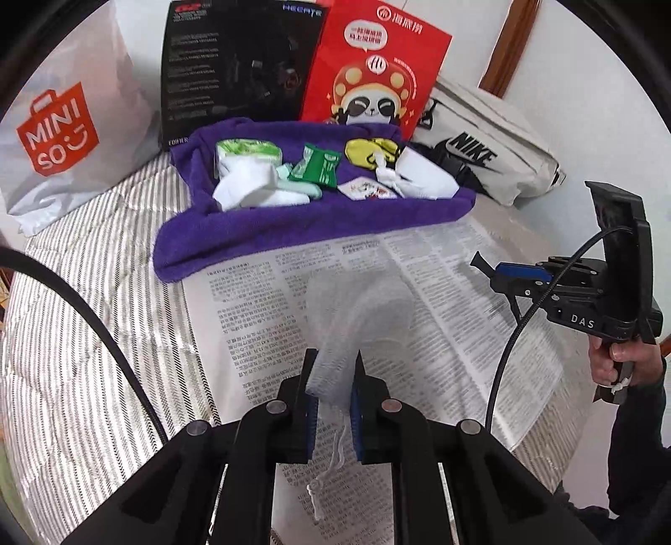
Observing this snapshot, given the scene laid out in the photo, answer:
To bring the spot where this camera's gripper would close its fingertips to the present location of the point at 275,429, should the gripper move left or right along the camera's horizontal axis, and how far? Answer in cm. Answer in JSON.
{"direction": "left", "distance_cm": 1.7}

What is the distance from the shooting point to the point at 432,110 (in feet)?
1.235

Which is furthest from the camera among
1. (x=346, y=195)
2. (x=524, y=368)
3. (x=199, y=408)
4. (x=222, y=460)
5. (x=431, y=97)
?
(x=431, y=97)

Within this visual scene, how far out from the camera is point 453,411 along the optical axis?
0.533 feet

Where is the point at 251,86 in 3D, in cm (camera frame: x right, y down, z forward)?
(-10.9, -27.8, 25.7)

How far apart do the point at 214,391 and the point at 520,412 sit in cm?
25.2

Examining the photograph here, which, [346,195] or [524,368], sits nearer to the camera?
[524,368]

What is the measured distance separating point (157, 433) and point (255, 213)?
16.9 cm

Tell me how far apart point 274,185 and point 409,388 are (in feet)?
0.634

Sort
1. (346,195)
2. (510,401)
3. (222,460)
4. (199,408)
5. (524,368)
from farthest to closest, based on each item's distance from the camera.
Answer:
(346,195) → (524,368) → (510,401) → (199,408) → (222,460)

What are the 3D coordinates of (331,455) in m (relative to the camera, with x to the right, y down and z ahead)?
(0.000, 0.099, 0.132)

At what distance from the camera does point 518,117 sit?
319mm

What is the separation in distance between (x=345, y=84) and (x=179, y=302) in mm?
376

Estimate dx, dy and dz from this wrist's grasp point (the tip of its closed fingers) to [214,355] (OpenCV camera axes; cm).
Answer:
(-7.6, 0.7, 2.2)

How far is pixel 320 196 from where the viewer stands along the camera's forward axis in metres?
0.248

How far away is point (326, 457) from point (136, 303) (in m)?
0.173

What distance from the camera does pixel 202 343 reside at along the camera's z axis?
155 millimetres

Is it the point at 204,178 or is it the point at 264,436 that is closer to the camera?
the point at 264,436

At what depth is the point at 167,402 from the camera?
127mm

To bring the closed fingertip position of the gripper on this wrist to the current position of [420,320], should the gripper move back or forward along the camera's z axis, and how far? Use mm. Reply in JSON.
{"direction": "forward", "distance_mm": 76}

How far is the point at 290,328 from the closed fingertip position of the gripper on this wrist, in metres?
0.056

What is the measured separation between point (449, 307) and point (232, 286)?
0.191m

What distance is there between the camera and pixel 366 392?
0.088m

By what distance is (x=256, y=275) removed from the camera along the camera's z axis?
196mm

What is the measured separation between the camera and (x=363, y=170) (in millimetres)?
330

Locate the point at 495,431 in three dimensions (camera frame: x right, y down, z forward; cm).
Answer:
(13.4, 11.5, 15.7)
